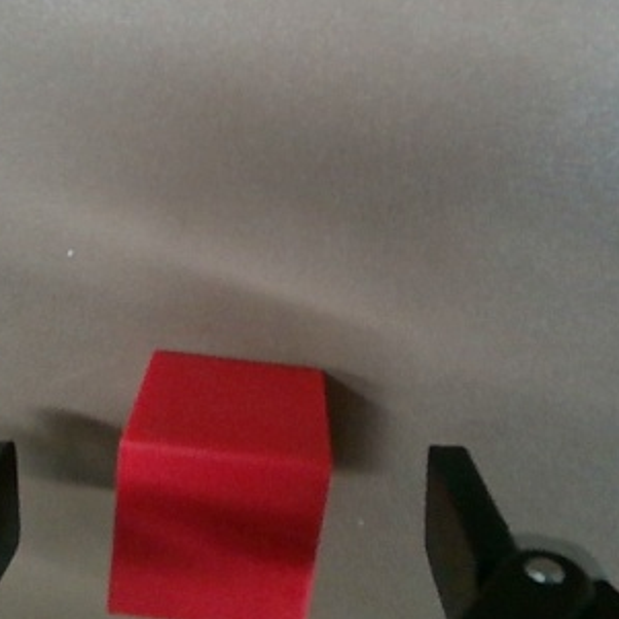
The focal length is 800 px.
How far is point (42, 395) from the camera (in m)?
0.160
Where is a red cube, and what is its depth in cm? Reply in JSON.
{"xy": [221, 517], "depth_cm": 12.6}
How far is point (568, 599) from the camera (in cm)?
10.2
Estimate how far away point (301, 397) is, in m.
0.145
